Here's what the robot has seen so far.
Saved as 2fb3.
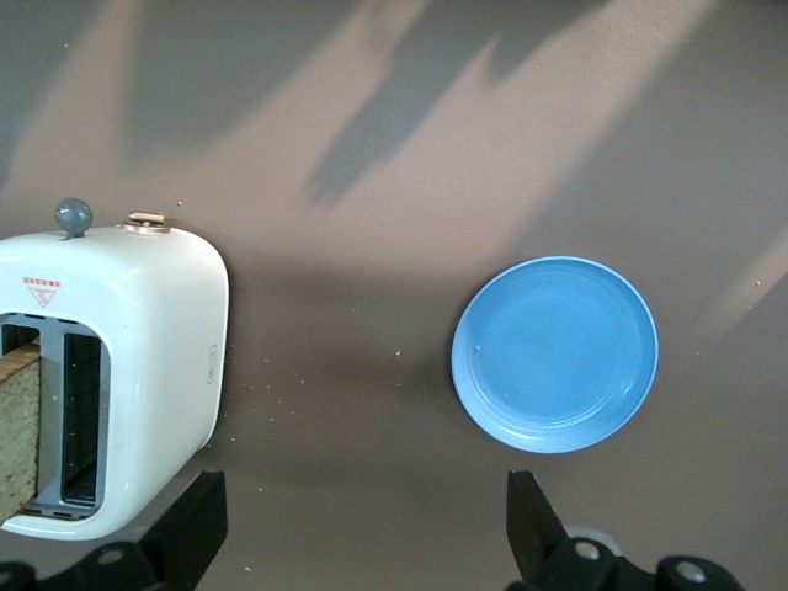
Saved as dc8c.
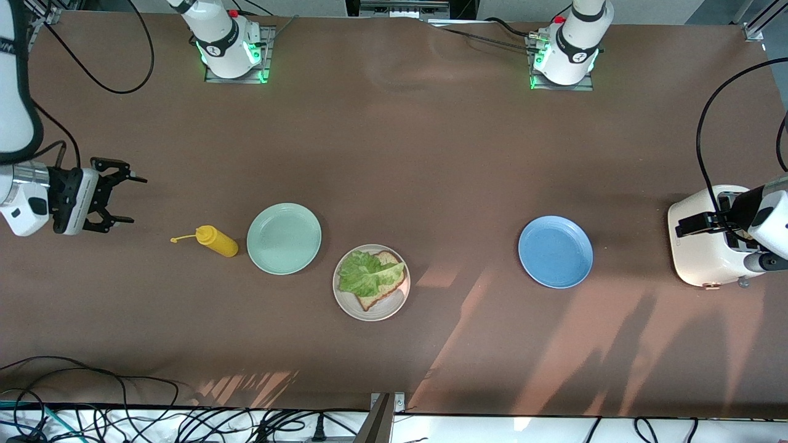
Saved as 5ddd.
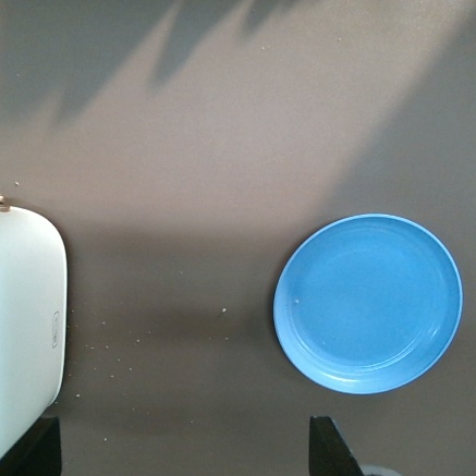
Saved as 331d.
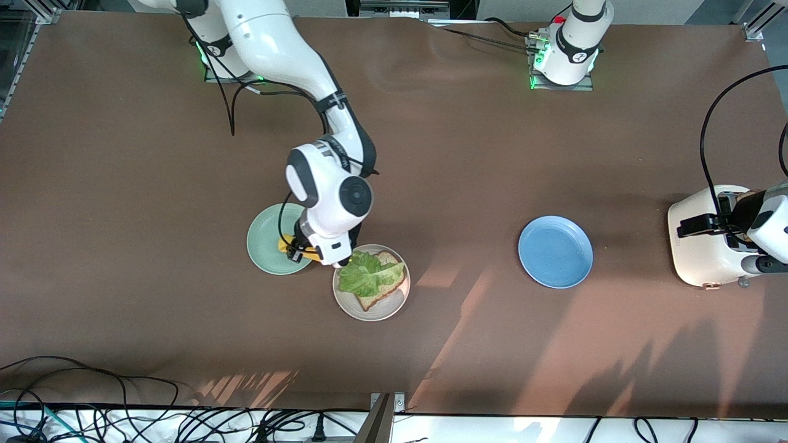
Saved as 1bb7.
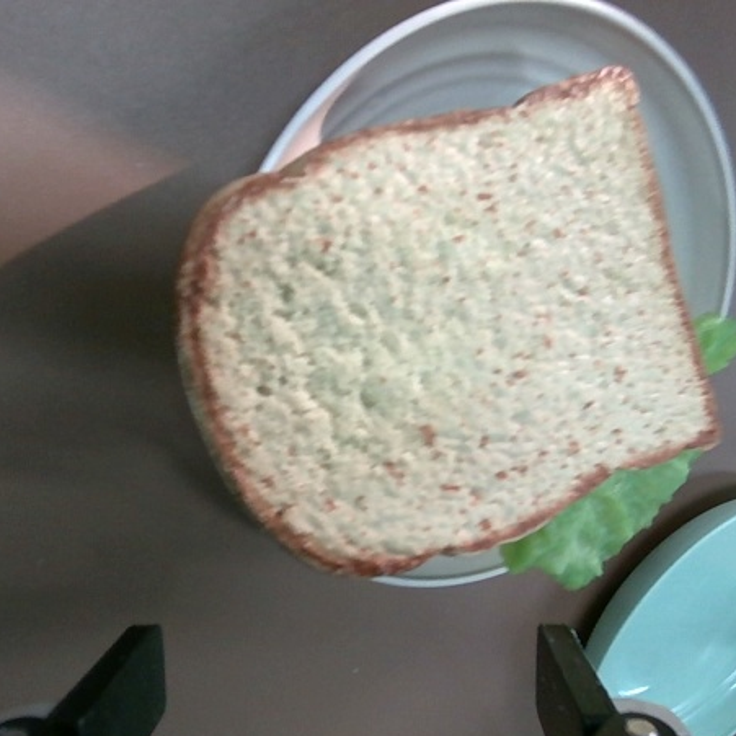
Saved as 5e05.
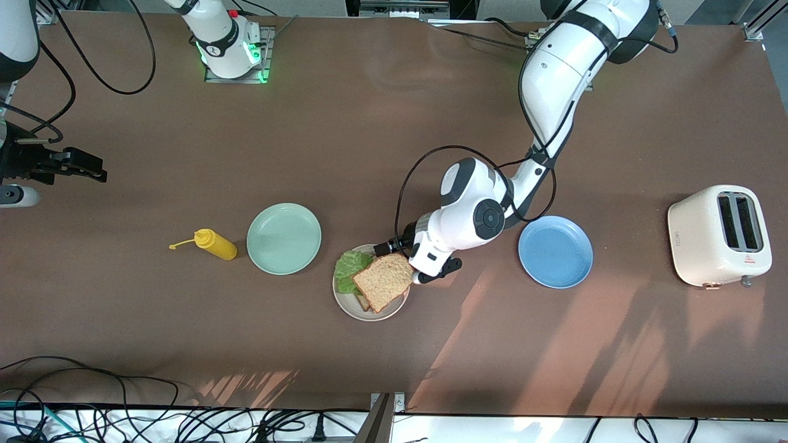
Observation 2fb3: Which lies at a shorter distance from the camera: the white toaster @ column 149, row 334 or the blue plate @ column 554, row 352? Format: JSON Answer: {"value": "white toaster"}
